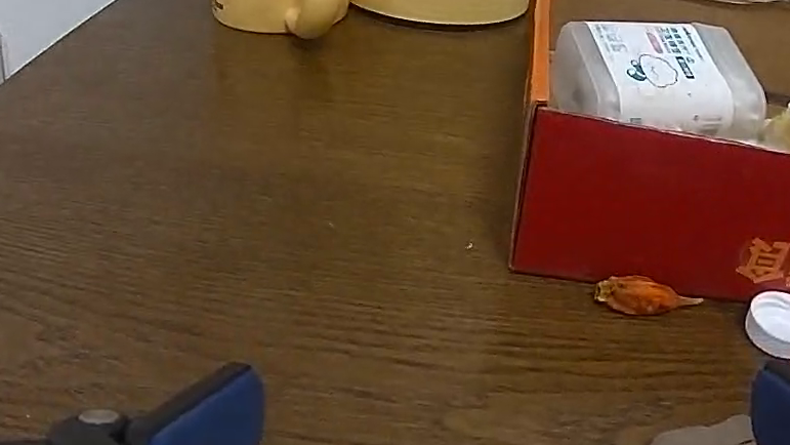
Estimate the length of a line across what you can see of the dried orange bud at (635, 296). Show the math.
Actual size ≈ 3.7 cm
Endpoints: (593, 296), (688, 296)
Size in the image = 688 - 593 = 95 px
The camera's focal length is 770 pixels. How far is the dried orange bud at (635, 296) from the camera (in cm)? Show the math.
Distance = focal length · actual size / size in the image = 770 · 3.7 / 95 = 30.0 cm
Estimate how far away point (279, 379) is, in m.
0.23
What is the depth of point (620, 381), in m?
0.25
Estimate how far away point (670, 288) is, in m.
0.29
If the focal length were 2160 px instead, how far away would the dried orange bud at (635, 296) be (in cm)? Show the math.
Distance = focal length · actual size / size in the image = 2160 · 3.7 / 95 = 84.1 cm
